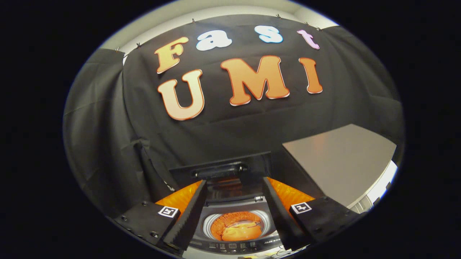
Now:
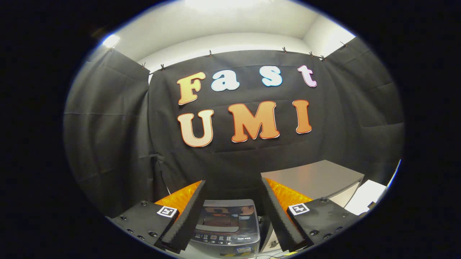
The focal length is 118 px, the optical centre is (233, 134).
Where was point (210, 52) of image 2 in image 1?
[193, 20]
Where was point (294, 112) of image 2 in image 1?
[302, 69]
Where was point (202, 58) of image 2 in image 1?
[183, 26]
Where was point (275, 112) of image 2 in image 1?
[281, 68]
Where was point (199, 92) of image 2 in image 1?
[182, 55]
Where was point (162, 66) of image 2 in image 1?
[138, 44]
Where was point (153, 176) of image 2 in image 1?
[142, 166]
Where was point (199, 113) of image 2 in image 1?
[184, 77]
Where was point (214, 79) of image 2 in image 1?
[199, 40]
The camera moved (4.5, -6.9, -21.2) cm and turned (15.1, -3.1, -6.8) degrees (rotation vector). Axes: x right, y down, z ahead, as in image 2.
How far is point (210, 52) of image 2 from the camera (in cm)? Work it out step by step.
In image 1: (193, 20)
Lens distortion: too large to triangulate
Depth ~ 102.9 cm
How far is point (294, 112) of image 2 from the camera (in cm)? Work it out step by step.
In image 1: (302, 69)
Lens distortion: too large to triangulate
Depth ~ 87.8 cm
